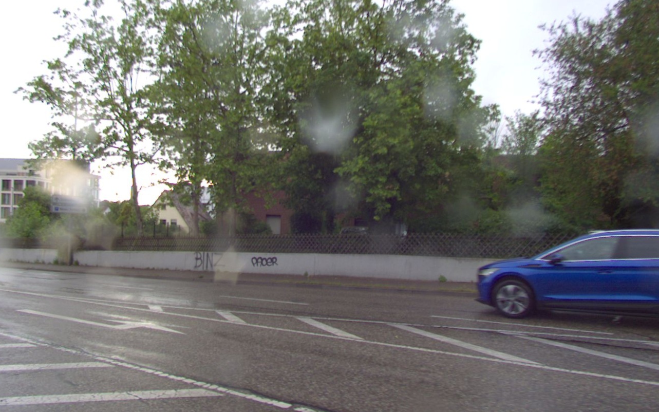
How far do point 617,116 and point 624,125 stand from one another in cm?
239

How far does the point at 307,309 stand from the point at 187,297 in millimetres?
4166

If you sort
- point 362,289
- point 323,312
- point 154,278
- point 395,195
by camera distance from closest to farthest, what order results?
point 323,312
point 362,289
point 395,195
point 154,278

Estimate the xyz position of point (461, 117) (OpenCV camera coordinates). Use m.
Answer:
(4.28, -2.80, 17.55)

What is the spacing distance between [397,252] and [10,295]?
12962mm

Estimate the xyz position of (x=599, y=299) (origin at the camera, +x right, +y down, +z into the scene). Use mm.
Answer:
(4507, 1540, 9087)

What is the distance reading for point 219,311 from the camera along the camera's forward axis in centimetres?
1062

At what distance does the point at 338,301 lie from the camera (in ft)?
41.0

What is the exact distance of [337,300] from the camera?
1286cm

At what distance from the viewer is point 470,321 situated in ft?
31.5

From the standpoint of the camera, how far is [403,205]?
1931cm

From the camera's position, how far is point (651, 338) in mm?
8126

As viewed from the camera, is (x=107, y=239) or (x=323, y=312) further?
(x=107, y=239)

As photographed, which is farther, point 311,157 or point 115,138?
point 115,138

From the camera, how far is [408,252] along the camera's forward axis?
19.8 m

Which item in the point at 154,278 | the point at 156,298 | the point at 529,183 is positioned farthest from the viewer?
the point at 529,183

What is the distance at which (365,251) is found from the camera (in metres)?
19.9

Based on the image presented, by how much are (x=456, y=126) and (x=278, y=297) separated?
8.02 metres

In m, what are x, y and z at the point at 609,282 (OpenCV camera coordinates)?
(4.61, 1.25, 9.01)

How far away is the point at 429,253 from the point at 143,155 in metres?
16.9

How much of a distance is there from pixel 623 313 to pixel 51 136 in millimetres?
25877

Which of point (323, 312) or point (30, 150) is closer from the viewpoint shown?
point (323, 312)

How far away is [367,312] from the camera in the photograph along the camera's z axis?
10652 mm
